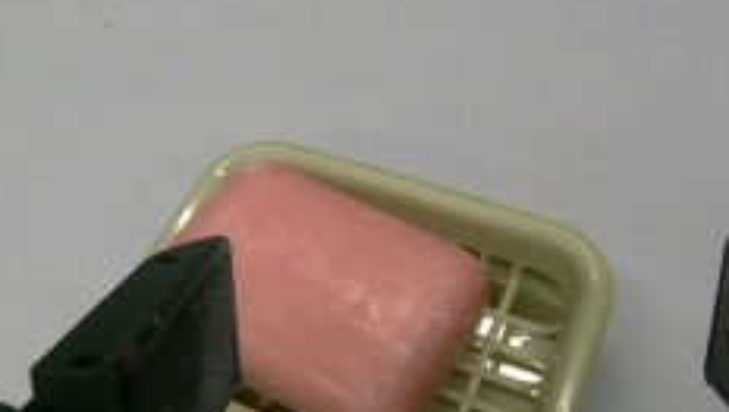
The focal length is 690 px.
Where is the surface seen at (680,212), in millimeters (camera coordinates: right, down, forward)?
(103, 2, 215)

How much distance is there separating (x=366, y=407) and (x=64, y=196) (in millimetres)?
156

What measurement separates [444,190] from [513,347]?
1.88 inches

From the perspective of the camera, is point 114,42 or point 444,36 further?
point 114,42

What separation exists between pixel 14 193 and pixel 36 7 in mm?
106

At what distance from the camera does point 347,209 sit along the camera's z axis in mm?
176

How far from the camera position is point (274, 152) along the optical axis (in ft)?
0.688

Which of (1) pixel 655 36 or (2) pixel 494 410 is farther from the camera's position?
(1) pixel 655 36

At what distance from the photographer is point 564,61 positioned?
261 millimetres

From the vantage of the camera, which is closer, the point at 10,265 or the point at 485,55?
the point at 10,265

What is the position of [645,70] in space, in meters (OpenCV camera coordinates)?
(0.106, -0.051, 0.253)

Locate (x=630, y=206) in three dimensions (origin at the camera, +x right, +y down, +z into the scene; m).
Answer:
(0.088, 0.000, 0.219)

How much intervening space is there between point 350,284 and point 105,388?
0.328ft

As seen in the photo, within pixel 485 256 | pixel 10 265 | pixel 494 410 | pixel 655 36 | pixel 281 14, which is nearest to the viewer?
pixel 494 410

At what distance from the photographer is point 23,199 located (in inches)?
10.01

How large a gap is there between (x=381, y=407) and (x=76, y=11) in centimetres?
24.7

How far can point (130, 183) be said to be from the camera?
0.252 meters

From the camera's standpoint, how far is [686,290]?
199 mm

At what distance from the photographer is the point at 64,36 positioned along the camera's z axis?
0.306m

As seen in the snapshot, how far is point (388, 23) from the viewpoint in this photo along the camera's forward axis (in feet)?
0.937

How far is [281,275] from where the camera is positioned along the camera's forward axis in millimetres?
167

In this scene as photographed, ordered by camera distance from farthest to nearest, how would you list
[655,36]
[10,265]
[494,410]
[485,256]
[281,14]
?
[281,14], [655,36], [10,265], [485,256], [494,410]

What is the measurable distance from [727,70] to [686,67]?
15 mm
